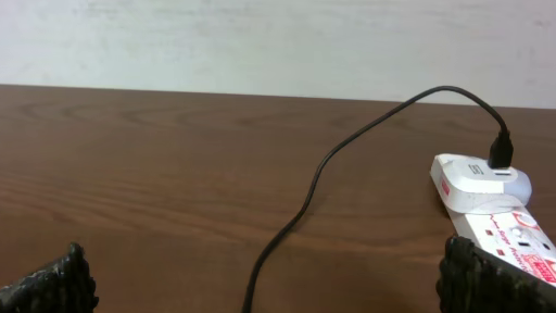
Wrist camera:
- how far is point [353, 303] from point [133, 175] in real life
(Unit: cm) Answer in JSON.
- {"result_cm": 28.8}
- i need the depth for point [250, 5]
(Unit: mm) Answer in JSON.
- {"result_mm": 553}
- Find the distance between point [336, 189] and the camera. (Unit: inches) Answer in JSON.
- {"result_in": 15.7}
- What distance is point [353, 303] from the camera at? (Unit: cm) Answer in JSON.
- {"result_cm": 27.7}
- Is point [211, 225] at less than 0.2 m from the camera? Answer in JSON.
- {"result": false}
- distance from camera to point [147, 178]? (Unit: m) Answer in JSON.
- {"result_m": 0.414}
